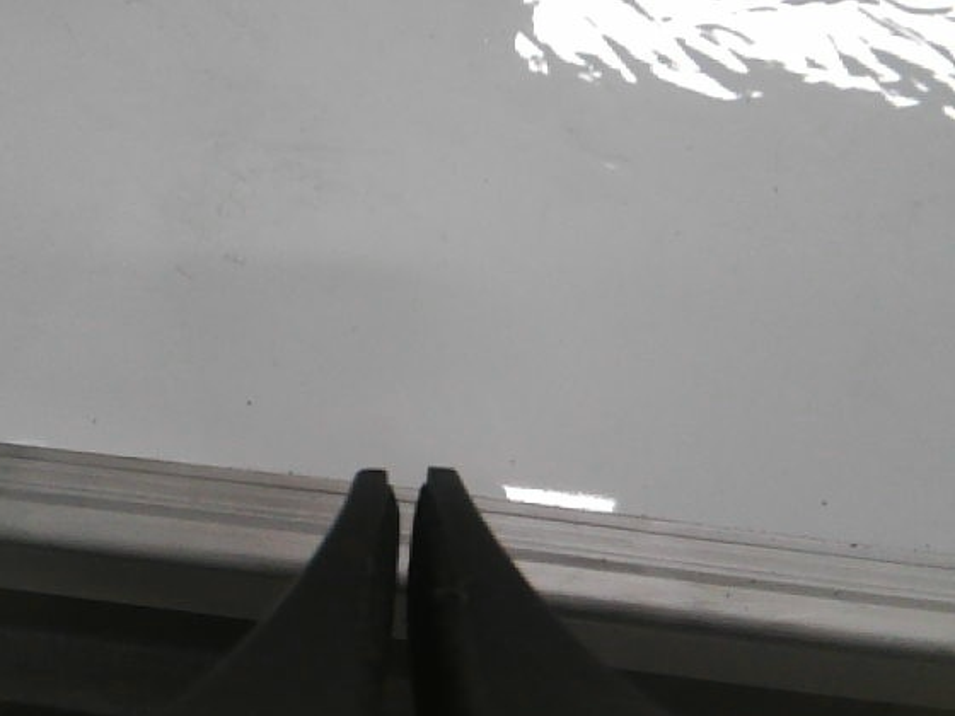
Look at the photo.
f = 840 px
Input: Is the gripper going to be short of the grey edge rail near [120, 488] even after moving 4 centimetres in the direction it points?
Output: yes
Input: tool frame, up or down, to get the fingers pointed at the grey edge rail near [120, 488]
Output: down
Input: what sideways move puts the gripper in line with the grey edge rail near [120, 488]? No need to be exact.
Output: left 6 centimetres
